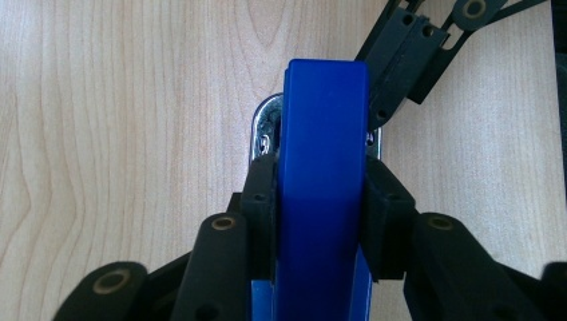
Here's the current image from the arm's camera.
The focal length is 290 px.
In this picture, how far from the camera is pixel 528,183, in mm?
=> 127
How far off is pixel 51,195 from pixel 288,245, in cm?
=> 13.6
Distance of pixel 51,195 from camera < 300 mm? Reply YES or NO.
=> YES
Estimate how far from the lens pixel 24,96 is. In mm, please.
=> 150
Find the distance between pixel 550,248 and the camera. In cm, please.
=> 12.4
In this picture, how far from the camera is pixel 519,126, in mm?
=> 130
